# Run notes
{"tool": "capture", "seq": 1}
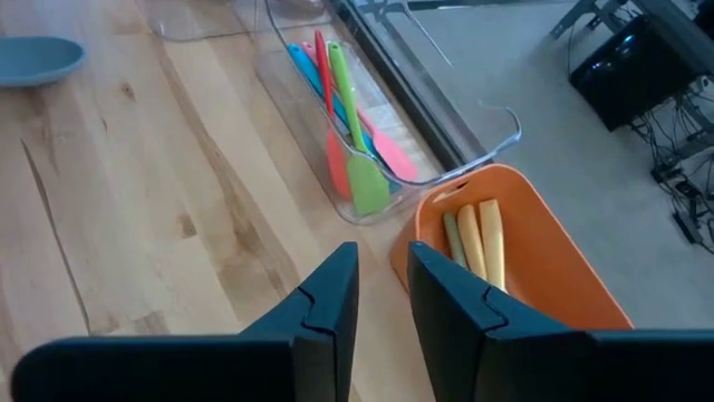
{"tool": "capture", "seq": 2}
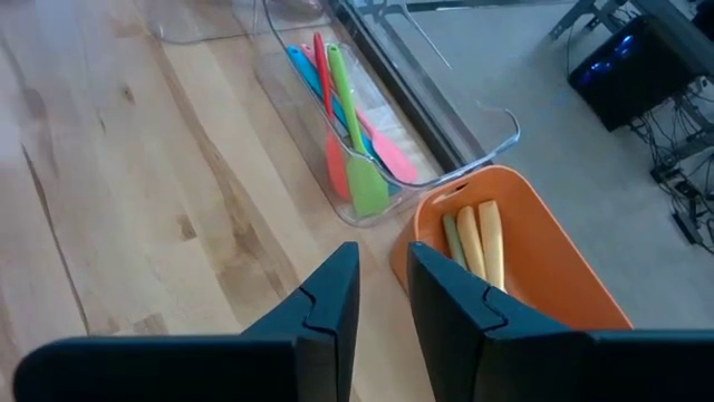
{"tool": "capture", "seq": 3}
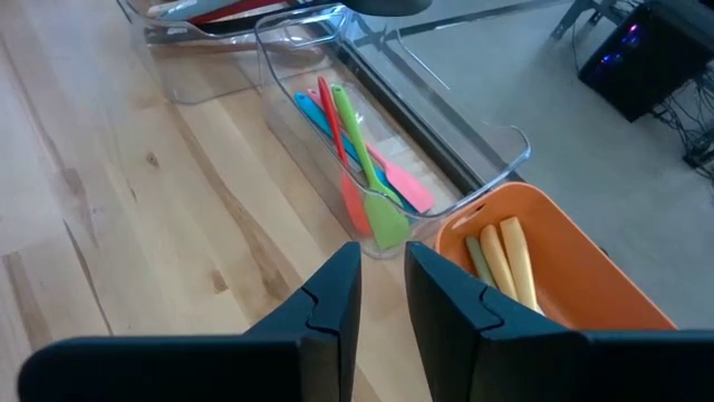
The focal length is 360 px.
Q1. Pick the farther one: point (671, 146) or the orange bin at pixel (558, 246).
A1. point (671, 146)

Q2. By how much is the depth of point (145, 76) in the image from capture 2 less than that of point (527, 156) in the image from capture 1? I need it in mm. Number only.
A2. 1572

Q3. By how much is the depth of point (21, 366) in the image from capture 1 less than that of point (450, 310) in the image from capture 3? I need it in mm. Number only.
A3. 38

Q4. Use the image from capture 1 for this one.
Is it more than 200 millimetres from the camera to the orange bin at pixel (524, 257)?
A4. yes

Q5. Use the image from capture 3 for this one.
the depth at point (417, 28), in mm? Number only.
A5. 2282

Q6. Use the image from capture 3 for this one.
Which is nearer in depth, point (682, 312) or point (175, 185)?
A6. point (175, 185)

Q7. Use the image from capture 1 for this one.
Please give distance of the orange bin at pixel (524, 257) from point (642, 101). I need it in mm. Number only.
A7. 2437

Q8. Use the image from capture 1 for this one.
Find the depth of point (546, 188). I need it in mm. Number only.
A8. 1847

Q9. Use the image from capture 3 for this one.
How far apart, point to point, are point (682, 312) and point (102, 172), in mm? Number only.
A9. 2059

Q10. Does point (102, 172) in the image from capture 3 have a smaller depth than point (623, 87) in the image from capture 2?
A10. yes

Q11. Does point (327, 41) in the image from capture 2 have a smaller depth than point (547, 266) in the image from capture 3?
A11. no

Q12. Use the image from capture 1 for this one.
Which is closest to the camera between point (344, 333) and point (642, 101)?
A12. point (344, 333)

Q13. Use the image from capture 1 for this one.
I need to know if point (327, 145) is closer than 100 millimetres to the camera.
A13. no

